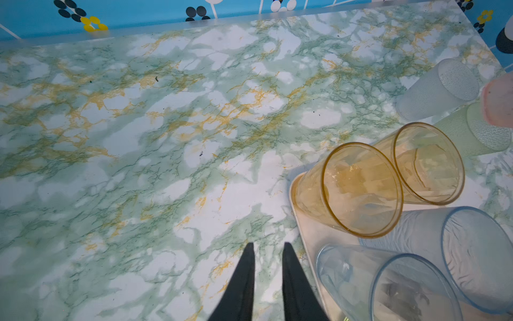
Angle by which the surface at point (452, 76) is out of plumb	89°
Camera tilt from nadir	15°
